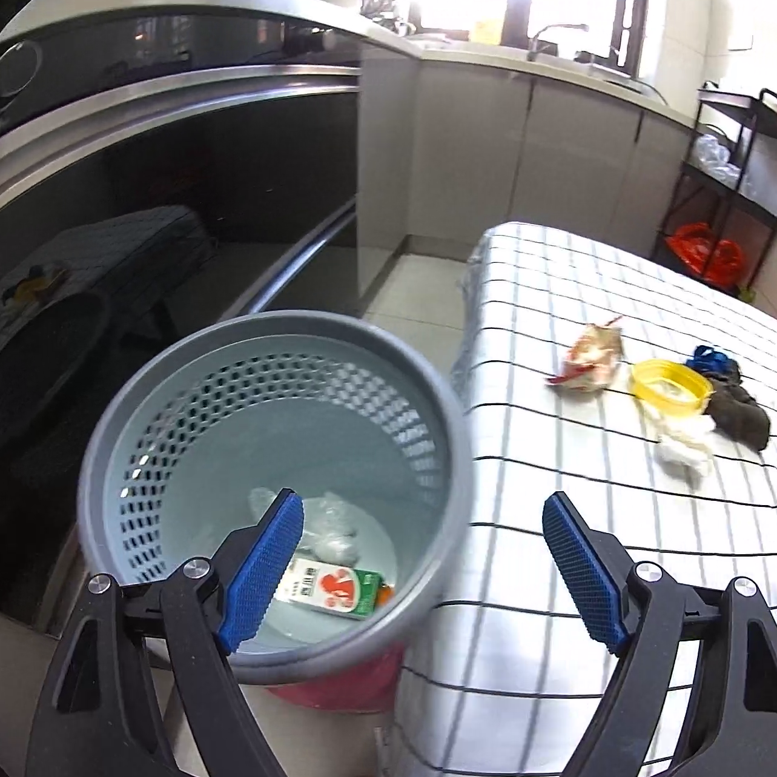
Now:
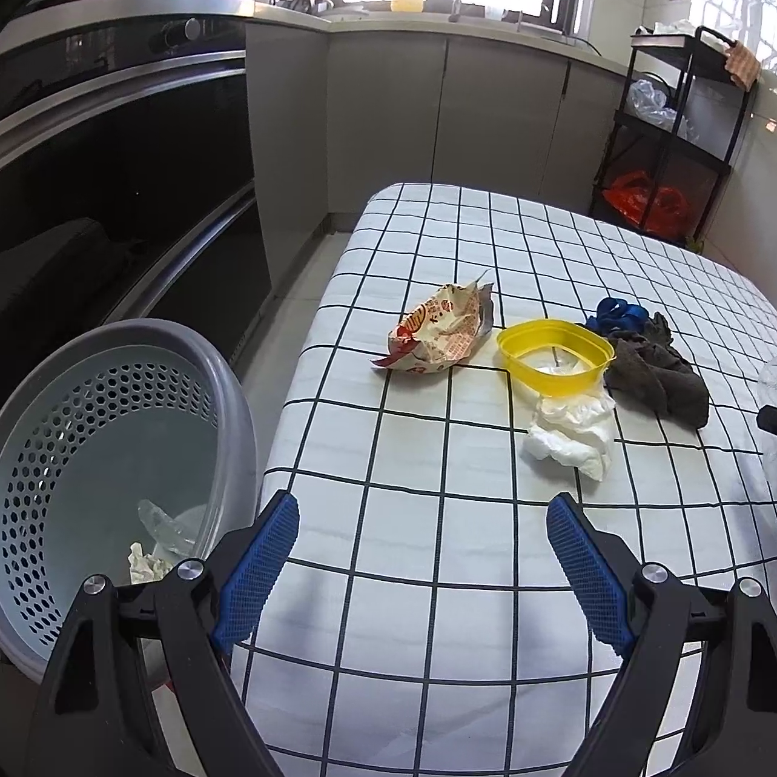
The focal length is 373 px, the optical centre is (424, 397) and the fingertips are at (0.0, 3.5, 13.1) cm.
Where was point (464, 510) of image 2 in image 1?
[624, 494]
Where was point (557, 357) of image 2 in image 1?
[666, 389]
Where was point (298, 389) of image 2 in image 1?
[487, 394]
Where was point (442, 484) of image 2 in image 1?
[608, 474]
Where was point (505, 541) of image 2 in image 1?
[651, 517]
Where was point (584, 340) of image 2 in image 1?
[687, 377]
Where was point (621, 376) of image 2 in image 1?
[712, 406]
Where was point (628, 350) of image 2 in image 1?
[719, 387]
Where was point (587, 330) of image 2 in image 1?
[689, 370]
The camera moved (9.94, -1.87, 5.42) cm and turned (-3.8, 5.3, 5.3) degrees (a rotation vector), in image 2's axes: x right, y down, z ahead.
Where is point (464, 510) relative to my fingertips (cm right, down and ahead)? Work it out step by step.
Match in image 1: (624, 494)
Lens distortion: too large to triangulate
Depth ≈ 18.3 cm
Right of the camera ≈ 2.0 cm
Down from the camera ≈ 5.8 cm
From the fingertips = (right, down, depth) − fingertips = (2.0, 5.8, 18.3) − (0.0, 3.5, 13.1) = (2.0, 2.3, 5.2) cm
Between the fingers? no
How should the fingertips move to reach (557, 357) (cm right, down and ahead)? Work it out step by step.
Match in image 1: (666, 389)
Lens distortion: too large to triangulate
Depth ≈ 26.2 cm
Right of the camera ≈ 9.8 cm
Down from the camera ≈ -3.0 cm
From the fingertips = (right, down, depth) − fingertips = (9.8, -3.0, 26.2) − (0.0, 3.5, 13.1) = (9.8, -6.5, 13.1) cm
Between the fingers? no
